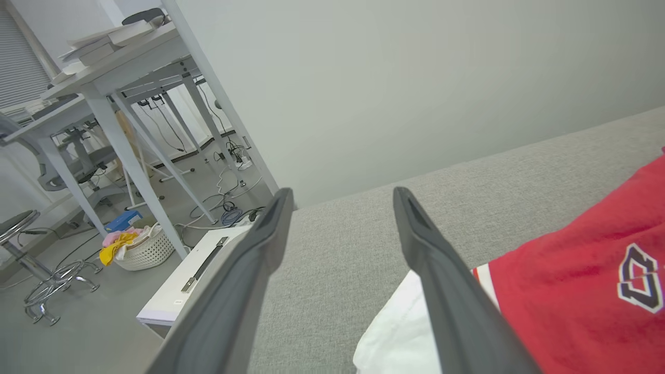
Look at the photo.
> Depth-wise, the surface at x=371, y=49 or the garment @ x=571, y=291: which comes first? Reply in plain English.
Measured from the camera, the closer of the surface at x=371, y=49 and the garment @ x=571, y=291 is the garment @ x=571, y=291.
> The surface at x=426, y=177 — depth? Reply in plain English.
Relative to the camera, the surface at x=426, y=177 sits at a depth of 39.1 cm.
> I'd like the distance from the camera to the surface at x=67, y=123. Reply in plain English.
Relative to the camera, the surface at x=67, y=123 sits at a depth of 109.0 cm.
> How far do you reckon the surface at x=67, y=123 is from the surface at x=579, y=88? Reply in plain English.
Between the surface at x=67, y=123 and the surface at x=579, y=88, the distance is 181.7 cm.
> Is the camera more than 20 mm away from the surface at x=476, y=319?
yes
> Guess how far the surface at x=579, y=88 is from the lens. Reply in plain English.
Seen from the camera, the surface at x=579, y=88 lies at a depth of 51.5 cm.
